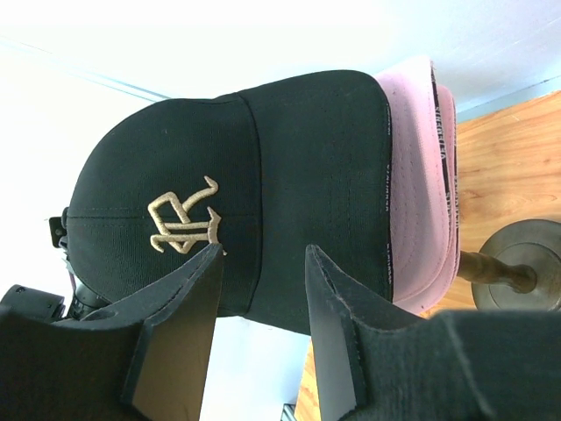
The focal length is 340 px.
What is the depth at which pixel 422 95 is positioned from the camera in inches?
6.31

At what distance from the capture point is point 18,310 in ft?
1.318

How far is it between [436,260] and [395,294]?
0.033 metres

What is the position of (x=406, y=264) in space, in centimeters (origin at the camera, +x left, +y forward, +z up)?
(-6.5, 17.3, -2.8)

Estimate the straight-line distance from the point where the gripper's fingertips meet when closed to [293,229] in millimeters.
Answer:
35

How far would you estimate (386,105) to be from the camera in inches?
6.12

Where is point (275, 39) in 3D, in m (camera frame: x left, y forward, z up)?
(0.004, 0.544, 0.270)

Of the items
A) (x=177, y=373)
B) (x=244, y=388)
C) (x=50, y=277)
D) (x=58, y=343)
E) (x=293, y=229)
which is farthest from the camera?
(x=244, y=388)

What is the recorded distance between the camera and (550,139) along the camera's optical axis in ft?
1.452

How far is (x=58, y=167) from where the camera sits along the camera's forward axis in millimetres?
796

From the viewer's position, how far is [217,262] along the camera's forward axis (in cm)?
14.0

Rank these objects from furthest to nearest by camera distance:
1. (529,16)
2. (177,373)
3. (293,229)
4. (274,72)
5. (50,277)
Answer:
(50,277) > (274,72) > (529,16) > (293,229) > (177,373)

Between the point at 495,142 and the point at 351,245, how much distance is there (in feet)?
1.597

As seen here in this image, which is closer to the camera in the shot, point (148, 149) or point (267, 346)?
point (148, 149)

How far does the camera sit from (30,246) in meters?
0.772

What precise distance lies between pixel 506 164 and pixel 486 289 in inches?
7.36

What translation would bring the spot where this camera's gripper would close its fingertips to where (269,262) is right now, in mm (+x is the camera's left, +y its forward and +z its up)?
(-2, 51, -12)

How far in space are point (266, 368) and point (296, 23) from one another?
0.849m

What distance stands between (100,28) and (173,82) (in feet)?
0.641

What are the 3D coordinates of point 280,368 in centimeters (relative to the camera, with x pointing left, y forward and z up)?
(-0.9, 95.8, -45.3)

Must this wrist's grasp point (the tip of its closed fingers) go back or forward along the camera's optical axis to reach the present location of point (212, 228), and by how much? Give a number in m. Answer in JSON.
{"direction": "forward", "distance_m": 0.041}

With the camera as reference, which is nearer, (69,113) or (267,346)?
(69,113)

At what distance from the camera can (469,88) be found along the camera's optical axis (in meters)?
0.547

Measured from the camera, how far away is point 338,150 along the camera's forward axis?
16.2 cm

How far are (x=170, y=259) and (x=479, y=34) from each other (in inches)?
18.39

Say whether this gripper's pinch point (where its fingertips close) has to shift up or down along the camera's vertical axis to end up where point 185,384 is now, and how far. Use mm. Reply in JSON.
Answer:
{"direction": "down", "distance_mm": 28}

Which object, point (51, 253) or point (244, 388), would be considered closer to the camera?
point (51, 253)
